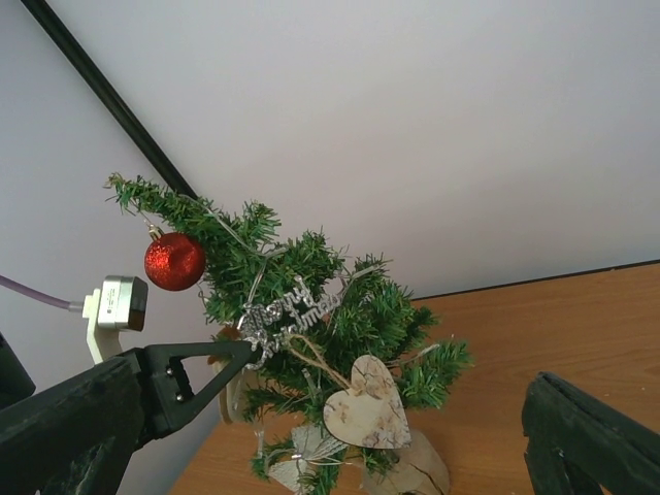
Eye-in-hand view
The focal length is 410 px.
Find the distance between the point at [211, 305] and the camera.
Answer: 36cm
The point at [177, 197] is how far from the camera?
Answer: 33cm
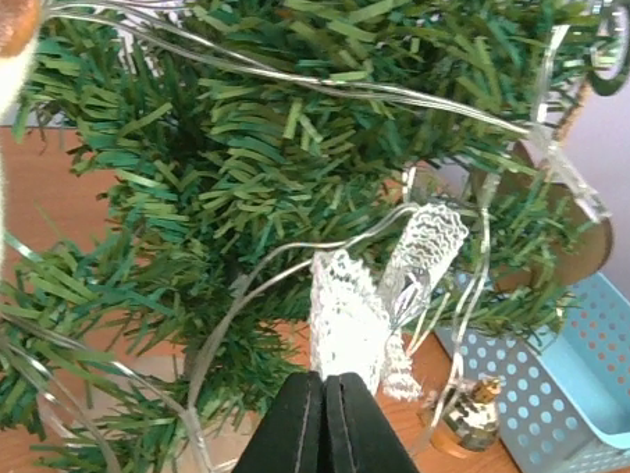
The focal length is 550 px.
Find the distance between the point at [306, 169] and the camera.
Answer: 16cm
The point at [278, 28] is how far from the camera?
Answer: 12cm
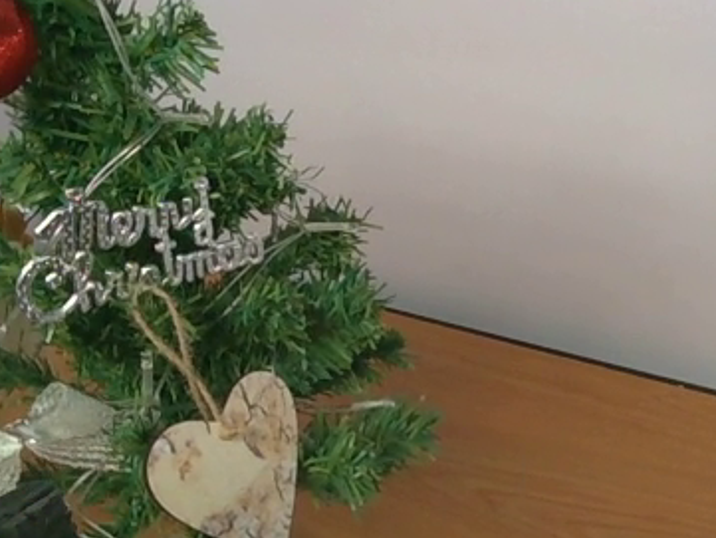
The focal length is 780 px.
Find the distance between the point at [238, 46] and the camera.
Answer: 81cm
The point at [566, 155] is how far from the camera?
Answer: 67cm
